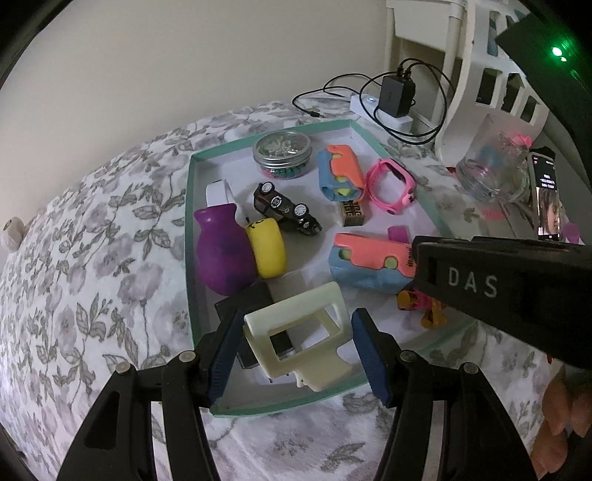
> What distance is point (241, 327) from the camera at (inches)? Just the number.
4.1
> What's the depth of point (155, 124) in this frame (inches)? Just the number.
15.0
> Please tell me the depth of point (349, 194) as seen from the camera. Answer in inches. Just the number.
8.1
